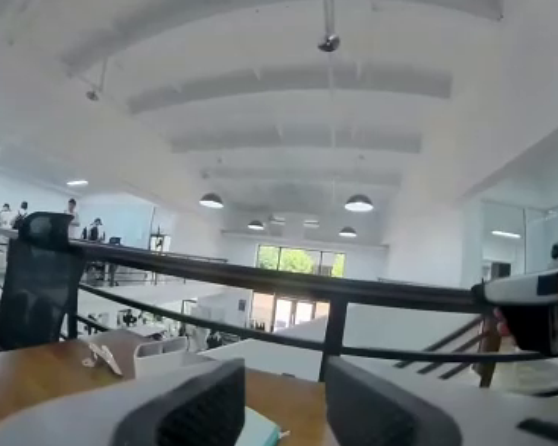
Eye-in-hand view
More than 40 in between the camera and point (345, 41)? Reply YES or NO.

YES

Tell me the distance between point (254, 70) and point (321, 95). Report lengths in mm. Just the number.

1038

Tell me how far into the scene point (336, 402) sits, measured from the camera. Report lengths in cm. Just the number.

8.9

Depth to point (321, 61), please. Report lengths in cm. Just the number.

274.2

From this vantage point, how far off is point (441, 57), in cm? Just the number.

218.2

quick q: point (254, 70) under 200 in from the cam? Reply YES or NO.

YES

